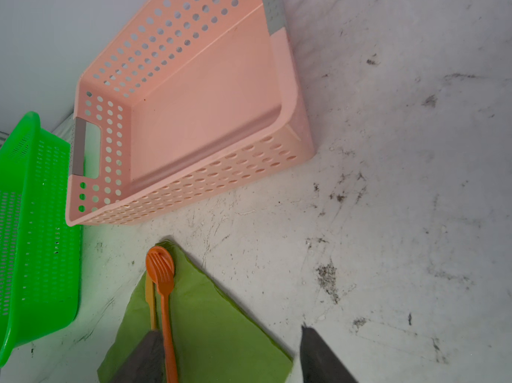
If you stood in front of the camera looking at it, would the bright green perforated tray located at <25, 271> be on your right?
yes
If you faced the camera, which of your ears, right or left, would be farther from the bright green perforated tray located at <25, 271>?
left
